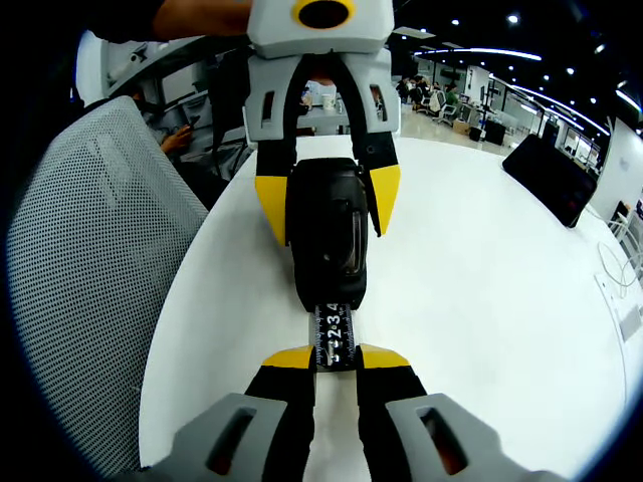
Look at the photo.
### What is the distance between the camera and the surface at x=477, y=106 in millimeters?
3055

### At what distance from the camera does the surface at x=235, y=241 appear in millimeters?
198

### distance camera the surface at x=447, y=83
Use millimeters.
3396

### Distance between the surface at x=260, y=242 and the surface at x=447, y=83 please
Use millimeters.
5807

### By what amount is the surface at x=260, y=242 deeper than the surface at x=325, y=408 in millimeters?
99

